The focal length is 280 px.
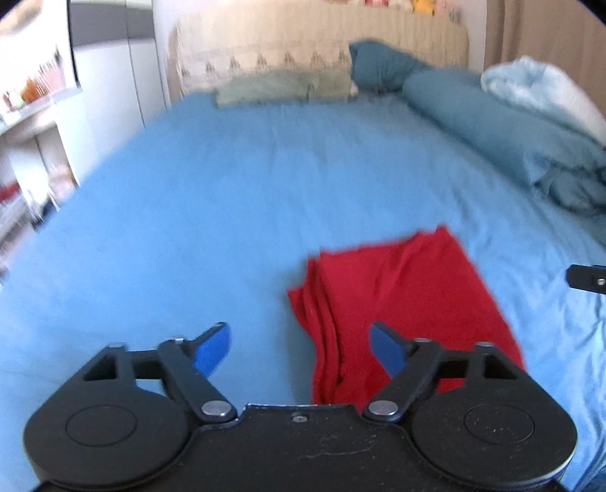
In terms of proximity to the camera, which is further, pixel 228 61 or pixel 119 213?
pixel 228 61

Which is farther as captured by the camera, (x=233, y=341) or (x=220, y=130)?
(x=220, y=130)

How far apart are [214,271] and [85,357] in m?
0.20

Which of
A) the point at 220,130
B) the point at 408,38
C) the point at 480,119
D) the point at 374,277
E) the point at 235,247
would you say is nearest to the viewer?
the point at 374,277

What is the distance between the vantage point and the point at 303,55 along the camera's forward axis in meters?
1.27

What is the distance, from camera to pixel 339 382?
22.3cm

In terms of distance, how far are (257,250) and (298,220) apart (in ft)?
0.28

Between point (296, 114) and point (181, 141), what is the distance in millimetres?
415

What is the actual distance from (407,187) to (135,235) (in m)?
0.50

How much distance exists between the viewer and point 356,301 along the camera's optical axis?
0.27 meters

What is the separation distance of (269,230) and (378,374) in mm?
261

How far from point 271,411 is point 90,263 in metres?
0.45

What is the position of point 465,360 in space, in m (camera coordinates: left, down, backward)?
(-0.057, 0.033, -0.081)

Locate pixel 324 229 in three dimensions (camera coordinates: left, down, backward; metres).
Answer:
(-0.033, -0.050, -0.406)

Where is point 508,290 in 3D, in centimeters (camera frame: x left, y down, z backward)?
(-29.1, 3.6, -31.5)

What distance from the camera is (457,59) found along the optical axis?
1237 mm

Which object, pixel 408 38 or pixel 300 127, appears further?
pixel 408 38

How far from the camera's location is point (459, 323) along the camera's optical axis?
0.26 meters

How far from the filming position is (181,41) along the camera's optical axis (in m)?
1.15

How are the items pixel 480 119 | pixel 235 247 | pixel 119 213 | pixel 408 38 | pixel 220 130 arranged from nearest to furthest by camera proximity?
pixel 235 247
pixel 119 213
pixel 480 119
pixel 220 130
pixel 408 38

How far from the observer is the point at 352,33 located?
1183mm

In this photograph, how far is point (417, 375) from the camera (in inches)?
2.91

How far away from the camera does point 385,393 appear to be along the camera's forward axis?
6.7 centimetres
